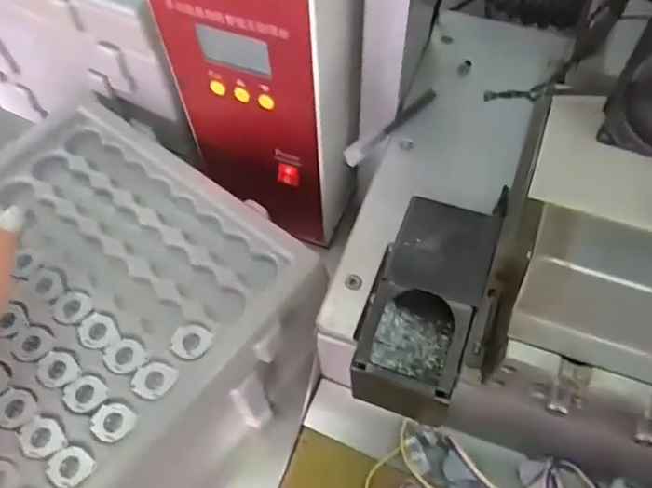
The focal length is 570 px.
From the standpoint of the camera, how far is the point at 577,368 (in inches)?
11.31

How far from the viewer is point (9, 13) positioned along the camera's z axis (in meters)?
0.552

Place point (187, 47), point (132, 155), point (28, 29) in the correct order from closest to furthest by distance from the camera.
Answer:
1. point (187, 47)
2. point (132, 155)
3. point (28, 29)

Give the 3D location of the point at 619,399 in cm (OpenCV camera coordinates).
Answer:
(14.7, 7.8, 28.5)

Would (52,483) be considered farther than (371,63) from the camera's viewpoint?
No

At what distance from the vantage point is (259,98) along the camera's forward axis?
41.6cm

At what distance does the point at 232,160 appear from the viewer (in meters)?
0.543

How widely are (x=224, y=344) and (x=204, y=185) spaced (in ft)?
0.445

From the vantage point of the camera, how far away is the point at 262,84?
0.405 metres

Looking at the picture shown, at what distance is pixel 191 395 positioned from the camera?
381 millimetres

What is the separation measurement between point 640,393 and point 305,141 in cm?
27.5

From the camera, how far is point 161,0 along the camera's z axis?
371 millimetres

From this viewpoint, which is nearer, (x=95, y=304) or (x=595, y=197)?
(x=595, y=197)

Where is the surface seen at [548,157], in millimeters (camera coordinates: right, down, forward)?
(139, -54, 357)

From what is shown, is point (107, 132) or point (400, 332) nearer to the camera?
point (400, 332)

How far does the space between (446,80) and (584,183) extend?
172 mm

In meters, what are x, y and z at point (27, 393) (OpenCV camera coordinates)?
(-0.205, 0.103, 0.391)

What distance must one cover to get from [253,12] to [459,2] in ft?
1.402

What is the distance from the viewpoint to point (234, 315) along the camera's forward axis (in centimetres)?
41.3

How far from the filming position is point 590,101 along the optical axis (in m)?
0.337

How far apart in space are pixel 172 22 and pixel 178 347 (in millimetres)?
224

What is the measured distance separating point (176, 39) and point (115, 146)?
150 millimetres

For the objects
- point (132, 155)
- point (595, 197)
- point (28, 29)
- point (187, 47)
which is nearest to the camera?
point (595, 197)
